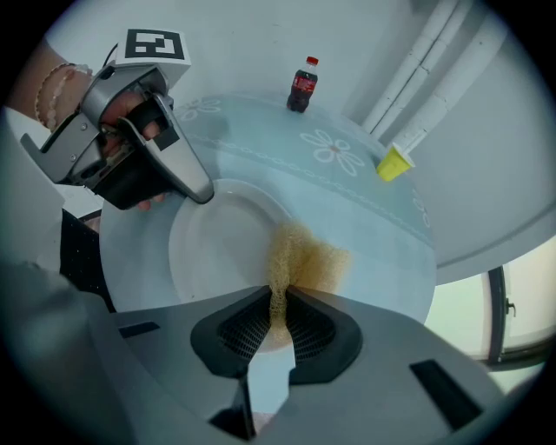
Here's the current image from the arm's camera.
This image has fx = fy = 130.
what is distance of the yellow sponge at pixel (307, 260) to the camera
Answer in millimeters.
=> The yellow sponge at pixel (307, 260) sits about 119 mm away.
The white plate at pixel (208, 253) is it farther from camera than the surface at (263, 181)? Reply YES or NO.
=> NO.
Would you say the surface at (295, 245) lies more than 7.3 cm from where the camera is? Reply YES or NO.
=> YES.
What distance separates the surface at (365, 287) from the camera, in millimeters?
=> Looks like 138 mm.
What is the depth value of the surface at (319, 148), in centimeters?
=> It's about 24.4 cm away.
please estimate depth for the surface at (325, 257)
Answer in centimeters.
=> About 12.0 cm.
